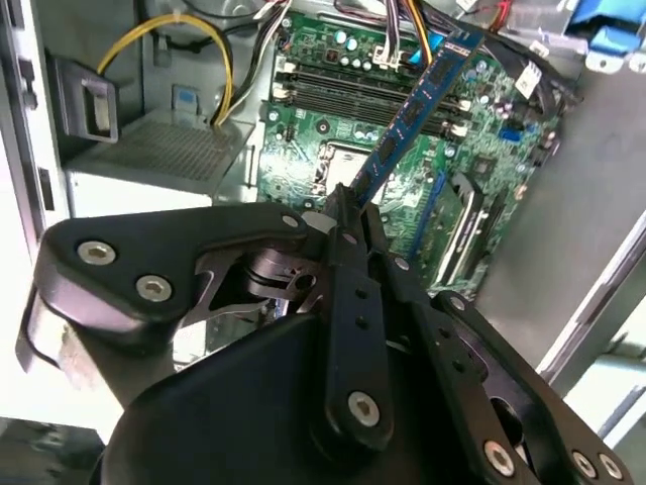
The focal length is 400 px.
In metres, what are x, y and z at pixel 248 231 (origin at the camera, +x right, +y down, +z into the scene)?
(-0.019, -0.002, 0.102)

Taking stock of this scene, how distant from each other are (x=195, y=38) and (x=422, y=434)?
337 mm

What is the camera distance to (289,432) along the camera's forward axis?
64mm

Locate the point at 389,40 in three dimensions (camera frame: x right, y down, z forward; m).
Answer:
(0.046, -0.135, 0.271)

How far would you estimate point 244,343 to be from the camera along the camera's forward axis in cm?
7.6

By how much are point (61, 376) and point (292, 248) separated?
61mm

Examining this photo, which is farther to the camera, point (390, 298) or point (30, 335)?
point (390, 298)

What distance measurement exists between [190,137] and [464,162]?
0.762ft

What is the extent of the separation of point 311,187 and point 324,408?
0.317m

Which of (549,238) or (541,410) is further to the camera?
(549,238)

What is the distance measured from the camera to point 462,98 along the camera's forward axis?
0.311 m

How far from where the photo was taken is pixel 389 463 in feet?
0.218

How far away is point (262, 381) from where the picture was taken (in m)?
0.070

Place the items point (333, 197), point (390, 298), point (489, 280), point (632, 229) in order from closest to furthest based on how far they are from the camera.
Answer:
point (390, 298), point (333, 197), point (632, 229), point (489, 280)

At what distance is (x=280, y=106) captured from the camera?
335mm

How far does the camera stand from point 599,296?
24.0cm

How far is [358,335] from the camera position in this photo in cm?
8.1

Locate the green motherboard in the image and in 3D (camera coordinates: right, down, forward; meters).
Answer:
(333, 153), at (0.010, -0.076, 0.352)
